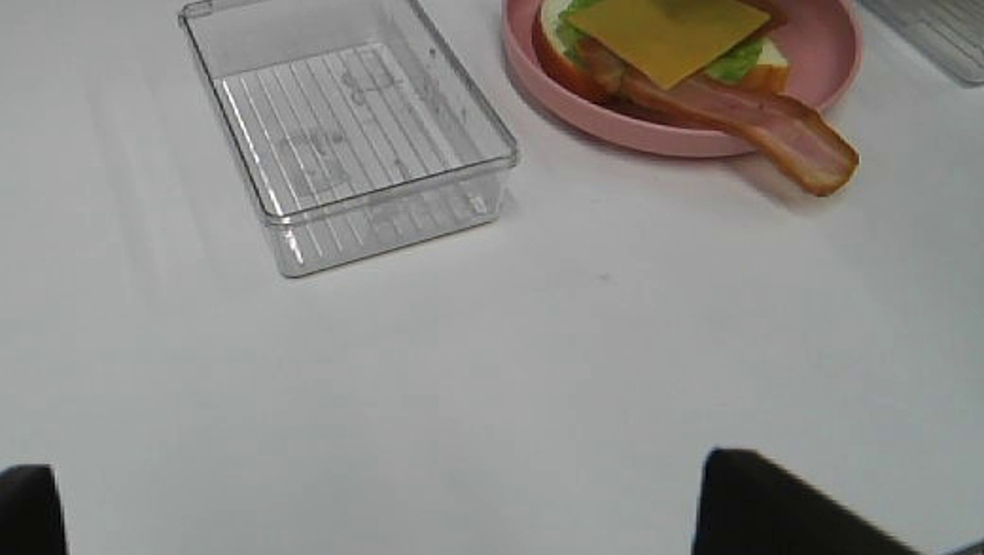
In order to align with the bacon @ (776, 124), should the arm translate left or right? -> right
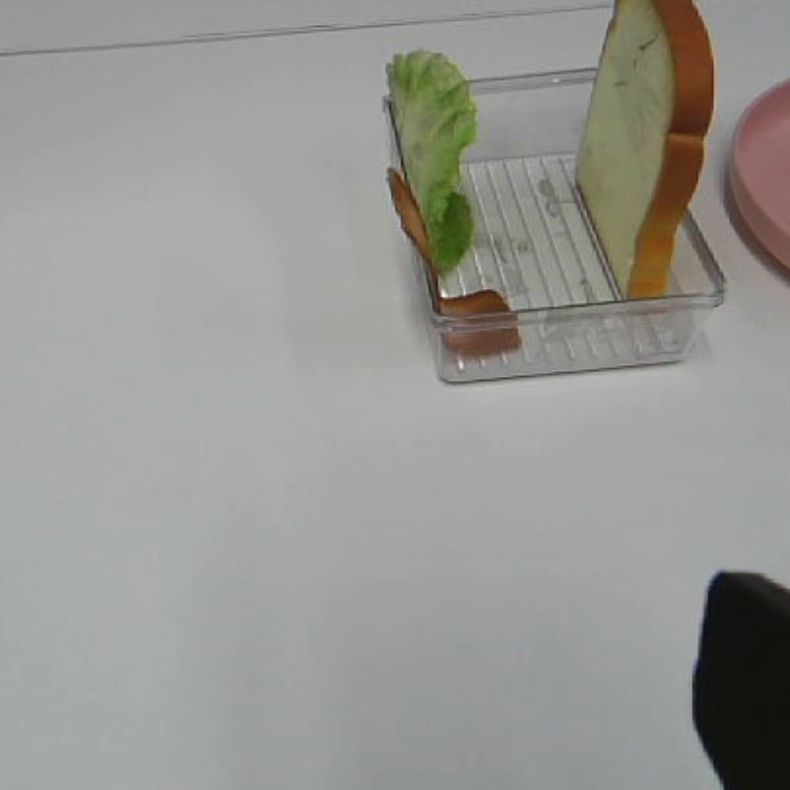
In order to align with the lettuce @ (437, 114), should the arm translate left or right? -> right
